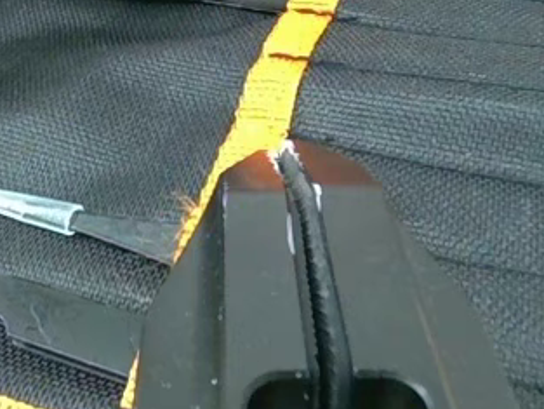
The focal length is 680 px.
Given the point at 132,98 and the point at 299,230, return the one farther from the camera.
the point at 132,98
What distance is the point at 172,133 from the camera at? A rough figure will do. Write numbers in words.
one hundred nineteen millimetres
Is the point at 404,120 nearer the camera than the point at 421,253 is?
nope
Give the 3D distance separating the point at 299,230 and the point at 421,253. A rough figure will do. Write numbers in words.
fourteen millimetres
